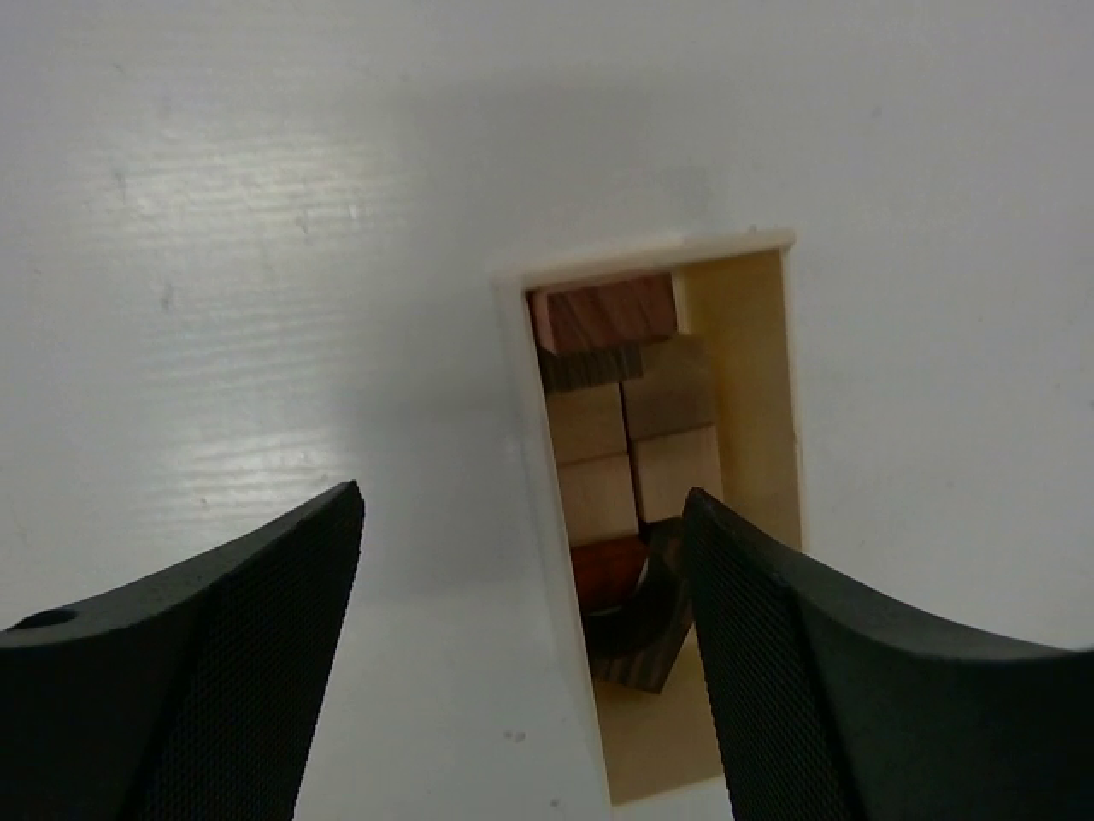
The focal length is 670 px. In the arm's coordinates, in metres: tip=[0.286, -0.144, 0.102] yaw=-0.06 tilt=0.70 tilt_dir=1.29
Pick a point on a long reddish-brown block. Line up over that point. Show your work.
Long reddish-brown block: pixel (621, 312)
Spot straight below the gripper: (481, 409)
Error right in the image ≈ 0.025 m
Error up in the image ≈ 0.040 m
Image right, in the arm's axes = (cos(yaw), sin(yaw)) = (cos(-0.06), sin(-0.06)) = (0.998, -0.060)
Image up, in the arm's axes = (-sin(yaw), cos(yaw)) = (0.060, 0.998)
Move = error right × image right + error up × image up = 0.025 × (0.998, -0.060) + 0.040 × (0.060, 0.998) = (0.027, 0.038) m
Target = tip + move = (0.286, -0.144) + (0.027, 0.038) = (0.313, -0.106) m
Distance to move = √(0.027² + 0.038²) = 0.047 m
Lined up to begin with (within 0.02 m)? 0.047 ≥ 0.02, so no
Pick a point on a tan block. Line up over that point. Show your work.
Tan block: pixel (677, 462)
Spot straight below the gripper: (481, 409)
Error right in the image ≈ 0.064 m
Error up in the image ≈ -0.014 m
Image right, in the arm's axes = (cos(yaw), sin(yaw)) = (cos(-0.06), sin(-0.06)) = (0.998, -0.060)
Image up, in the arm's axes = (-sin(yaw), cos(yaw)) = (0.060, 0.998)
Move = error right × image right + error up × image up = 0.064 × (0.998, -0.060) + (-0.014) × (0.060, 0.998) = (0.063, -0.018) m
Target = tip + move = (0.286, -0.144) + (0.063, -0.018) = (0.349, -0.162) m
Distance to move = √(0.063² + (-0.018)²) = 0.066 m
Lined up to begin with (within 0.02 m)? 0.066 ≥ 0.02, so no
